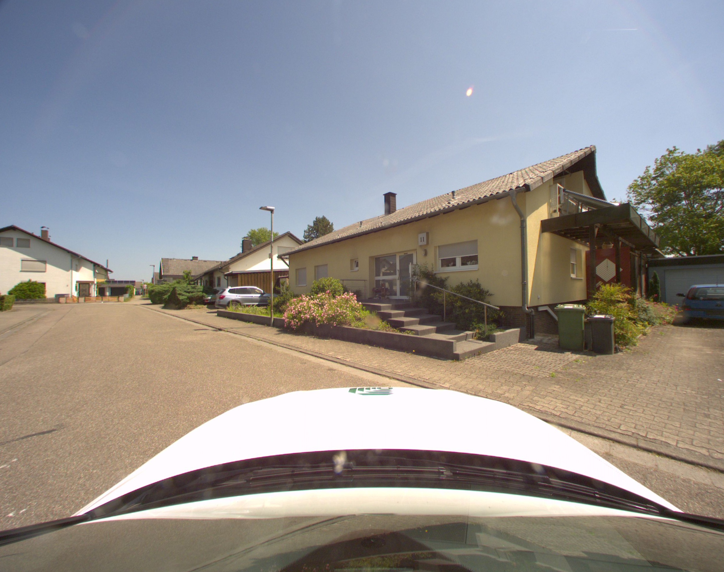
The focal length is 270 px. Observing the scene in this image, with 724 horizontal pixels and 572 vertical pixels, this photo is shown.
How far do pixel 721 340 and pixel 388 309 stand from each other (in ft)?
28.7

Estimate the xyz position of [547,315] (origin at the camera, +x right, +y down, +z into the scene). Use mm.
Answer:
(5898, 1007, 8852)

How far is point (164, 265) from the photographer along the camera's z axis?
4599 centimetres

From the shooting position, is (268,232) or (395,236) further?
(268,232)

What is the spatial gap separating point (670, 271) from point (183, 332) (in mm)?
22116

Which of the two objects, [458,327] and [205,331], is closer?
[458,327]

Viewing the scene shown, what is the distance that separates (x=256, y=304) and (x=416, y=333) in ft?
41.1

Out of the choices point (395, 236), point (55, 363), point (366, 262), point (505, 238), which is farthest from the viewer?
point (366, 262)

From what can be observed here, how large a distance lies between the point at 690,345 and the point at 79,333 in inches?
723

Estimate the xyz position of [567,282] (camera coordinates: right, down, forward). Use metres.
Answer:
(7.39, -0.08, 9.96)

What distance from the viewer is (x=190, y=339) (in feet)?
26.6

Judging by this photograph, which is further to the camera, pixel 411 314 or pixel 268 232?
pixel 268 232

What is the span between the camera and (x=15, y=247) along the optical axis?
1309 inches

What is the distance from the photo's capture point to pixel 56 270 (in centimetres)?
3533

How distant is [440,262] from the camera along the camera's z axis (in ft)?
33.4

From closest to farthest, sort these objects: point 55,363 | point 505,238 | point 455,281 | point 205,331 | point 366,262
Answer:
point 55,363
point 505,238
point 455,281
point 205,331
point 366,262

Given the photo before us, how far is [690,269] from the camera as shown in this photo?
512 inches

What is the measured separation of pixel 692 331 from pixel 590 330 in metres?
5.26

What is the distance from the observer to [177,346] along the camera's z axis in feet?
23.2

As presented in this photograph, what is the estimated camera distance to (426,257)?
10362 mm

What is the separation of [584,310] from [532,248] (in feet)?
7.33

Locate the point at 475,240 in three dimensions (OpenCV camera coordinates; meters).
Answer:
(3.61, -1.45, 9.04)

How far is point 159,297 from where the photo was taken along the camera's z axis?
29.2 metres
